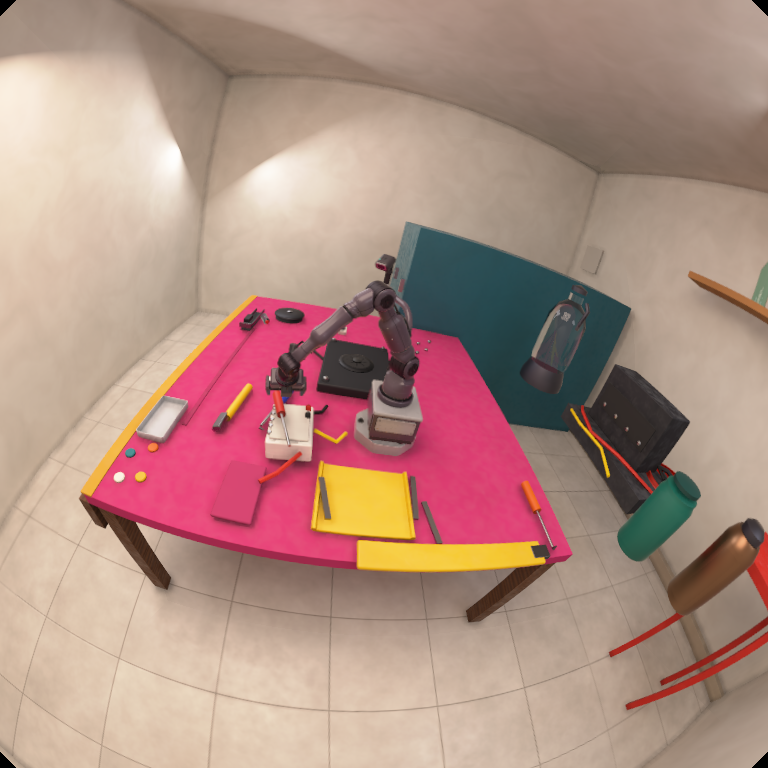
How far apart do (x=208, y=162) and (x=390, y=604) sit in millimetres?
4154

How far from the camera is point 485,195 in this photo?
294.8 centimetres

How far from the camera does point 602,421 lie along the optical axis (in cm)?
147.0

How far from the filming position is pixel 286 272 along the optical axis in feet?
10.882

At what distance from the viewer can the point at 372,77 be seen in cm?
208.3

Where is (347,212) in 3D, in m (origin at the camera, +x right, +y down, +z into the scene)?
(-0.383, -1.798, 3.016)

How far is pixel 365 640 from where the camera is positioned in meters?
1.088

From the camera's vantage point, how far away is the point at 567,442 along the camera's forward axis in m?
2.838

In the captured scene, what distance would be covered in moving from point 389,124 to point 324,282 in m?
1.899

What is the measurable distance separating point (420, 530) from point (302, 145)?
3.485 m

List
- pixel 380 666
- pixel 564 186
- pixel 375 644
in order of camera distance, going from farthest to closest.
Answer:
pixel 564 186 > pixel 375 644 > pixel 380 666

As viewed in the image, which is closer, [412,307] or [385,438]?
[385,438]

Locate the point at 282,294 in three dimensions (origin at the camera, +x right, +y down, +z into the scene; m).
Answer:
(-1.162, -1.025, 3.448)

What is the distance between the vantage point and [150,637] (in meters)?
0.782

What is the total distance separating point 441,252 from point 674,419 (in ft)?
5.708

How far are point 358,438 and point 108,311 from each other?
7.300 feet

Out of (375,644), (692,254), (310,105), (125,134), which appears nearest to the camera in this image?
(375,644)

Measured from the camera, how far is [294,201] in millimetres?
2908

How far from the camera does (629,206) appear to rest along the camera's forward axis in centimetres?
230.7

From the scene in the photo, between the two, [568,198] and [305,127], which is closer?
[305,127]

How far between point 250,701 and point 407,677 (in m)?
0.661

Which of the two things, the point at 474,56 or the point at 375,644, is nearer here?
the point at 375,644

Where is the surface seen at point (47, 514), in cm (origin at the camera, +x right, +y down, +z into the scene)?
(-186.7, 72.4, 95.3)
